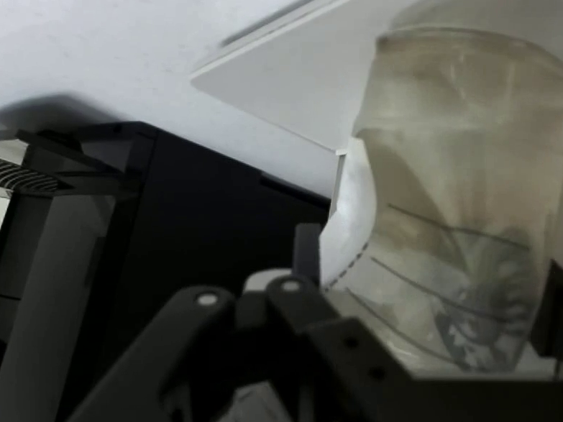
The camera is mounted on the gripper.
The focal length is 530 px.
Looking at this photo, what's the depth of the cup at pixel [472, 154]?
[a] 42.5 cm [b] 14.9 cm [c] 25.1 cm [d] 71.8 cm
[b]
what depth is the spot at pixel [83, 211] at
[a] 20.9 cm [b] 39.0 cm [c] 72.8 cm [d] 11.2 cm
[b]
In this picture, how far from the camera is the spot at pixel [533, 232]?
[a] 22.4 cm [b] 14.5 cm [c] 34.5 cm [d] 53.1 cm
[b]
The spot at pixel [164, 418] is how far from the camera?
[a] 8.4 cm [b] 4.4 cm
[a]
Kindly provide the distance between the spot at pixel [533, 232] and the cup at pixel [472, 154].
2.8 cm
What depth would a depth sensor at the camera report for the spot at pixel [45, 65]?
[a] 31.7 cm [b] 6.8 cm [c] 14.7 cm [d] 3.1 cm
[a]
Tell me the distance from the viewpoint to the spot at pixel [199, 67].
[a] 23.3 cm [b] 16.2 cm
[a]
